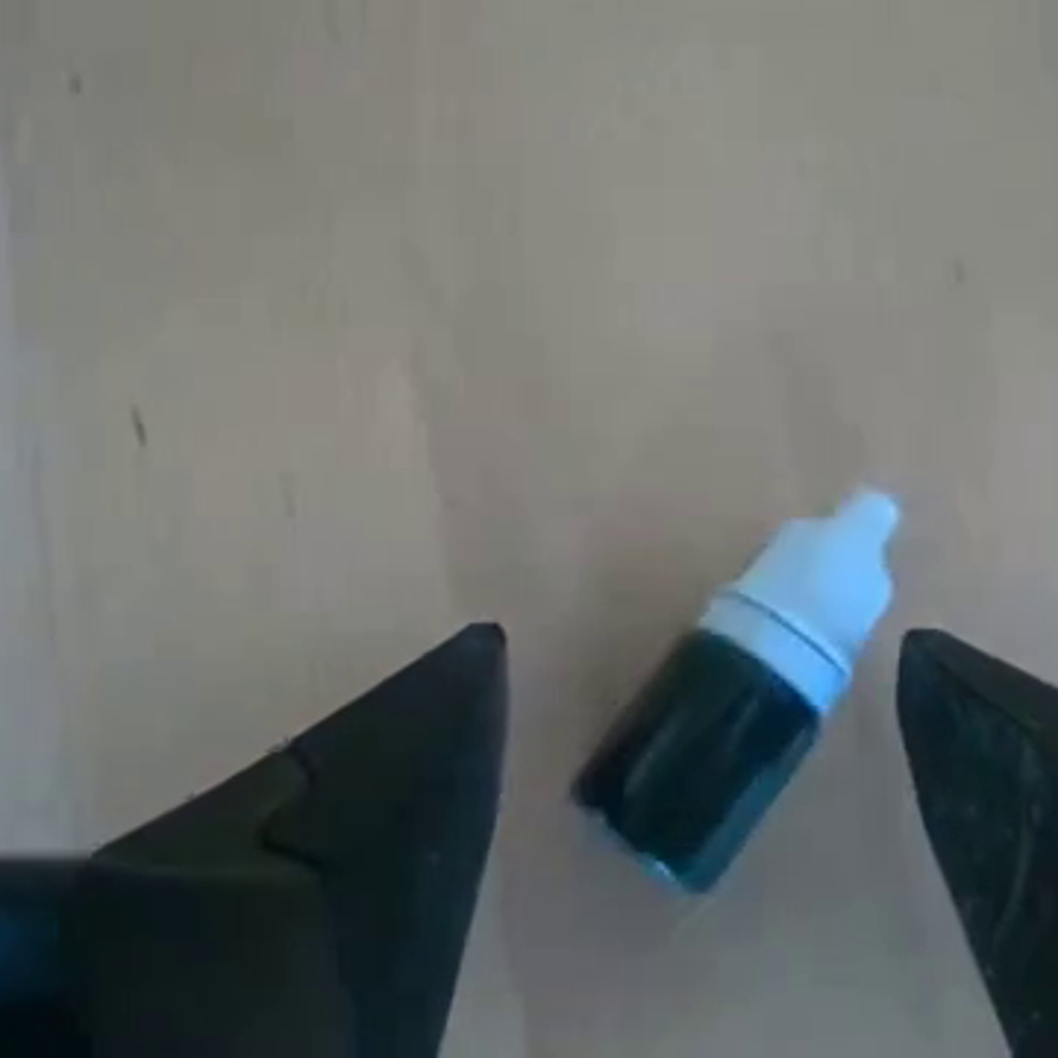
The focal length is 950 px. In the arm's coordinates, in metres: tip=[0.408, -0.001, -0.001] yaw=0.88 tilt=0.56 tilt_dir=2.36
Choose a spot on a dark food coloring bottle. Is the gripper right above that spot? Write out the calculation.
Dark food coloring bottle: pixel (706, 747)
Going straight down, the gripper lands at: (708, 692)
Error right in the image ≈ -0.001 m
Error up in the image ≈ -0.006 m
Image right, in the arm's axes = (cos(yaw), sin(yaw)) = (cos(0.88), sin(0.88)) = (0.637, 0.771)
Image up, in the arm's axes = (-sin(yaw), cos(yaw)) = (-0.771, 0.637)
Move = error right · image right + error up · image up = -0.001 · (0.637, 0.771) + (-0.006) · (-0.771, 0.637) = (0.004, -0.005) m
Target = tip + move = (0.408, -0.001) + (0.004, -0.005) = (0.412, -0.006) m
Distance to move = √(0.004² + (-0.005)²) = 0.006 m
Lined up (within 0.02 m)? 0.006 < 0.02, so yes
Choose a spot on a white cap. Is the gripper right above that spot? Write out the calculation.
White cap: pixel (803, 606)
Going straight down, the gripper lands at: (708, 692)
Error right in the image ≈ 0.009 m
Error up in the image ≈ 0.008 m
Image right, in the arm's axes = (cos(yaw), sin(yaw)) = (cos(0.88), sin(0.88)) = (0.637, 0.771)
Image up, in the arm's axes = (-sin(yaw), cos(yaw)) = (-0.771, 0.637)
Move = error right · image right + error up · image up = 0.009 · (0.637, 0.771) + 0.008 · (-0.771, 0.637) = (0.000, 0.012) m
Target = tip + move = (0.408, -0.001) + (0.000, 0.012) = (0.408, 0.011) m
Distance to move = √(0.000² + 0.012²) = 0.012 m
Lined up (within 0.02 m)? 0.012 < 0.02, so yes
